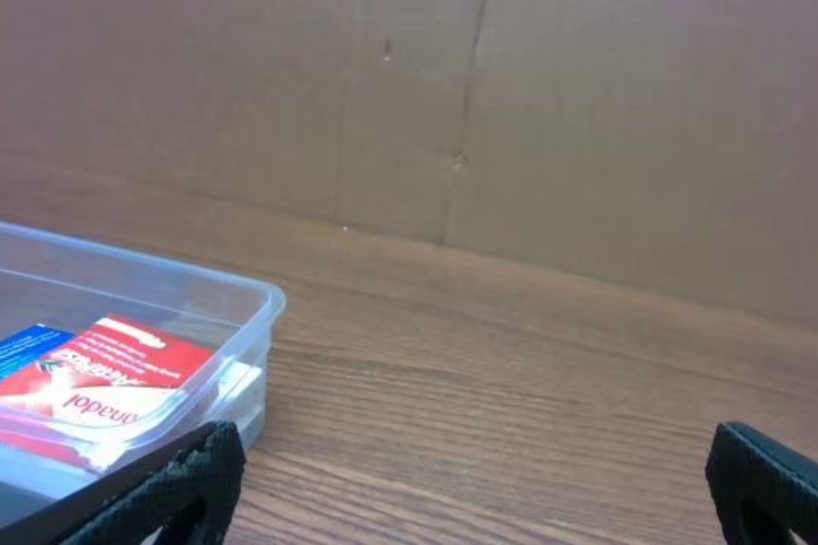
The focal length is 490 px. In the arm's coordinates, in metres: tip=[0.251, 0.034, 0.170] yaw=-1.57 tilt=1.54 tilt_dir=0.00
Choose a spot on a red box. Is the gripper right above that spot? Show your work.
Red box: pixel (111, 377)
Where the gripper would land: below the picture
Error right in the picture ≈ -0.166 m
Error up in the picture ≈ 0.125 m
Picture right, in the arm's axes = (cos(yaw), sin(yaw)) = (cos(-1.57), sin(-1.57)) = (0.001, -1.000)
Picture up, in the arm's axes = (-sin(yaw), cos(yaw)) = (1.000, 0.001)
Move = error right · picture right + error up · picture up = -0.166 · (0.001, -1.000) + 0.125 · (1.000, 0.001) = (0.125, 0.166) m
Goal = tip + move = (0.251, 0.034) + (0.125, 0.166) = (0.376, 0.200) m
Length of the move = √(0.125² + 0.166²) = 0.208 m
Lined up (within 0.02 m)? 0.208 ≥ 0.02, so no
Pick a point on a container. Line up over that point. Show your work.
Container: pixel (255, 327)
Where the gripper would land: below the picture
Error right in the picture ≈ -0.102 m
Error up in the picture ≈ 0.150 m
Picture right, in the arm's axes = (cos(yaw), sin(yaw)) = (cos(-1.57), sin(-1.57)) = (0.001, -1.000)
Picture up, in the arm's axes = (-sin(yaw), cos(yaw)) = (1.000, 0.001)
Move = error right · picture right + error up · picture up = -0.102 · (0.001, -1.000) + 0.150 · (1.000, 0.001) = (0.150, 0.102) m
Goal = tip + move = (0.251, 0.034) + (0.150, 0.102) = (0.401, 0.136) m
Length of the move = √(0.150² + 0.102²) = 0.181 m
Lined up before the move (within 0.02 m)? 0.181 ≥ 0.02, so no
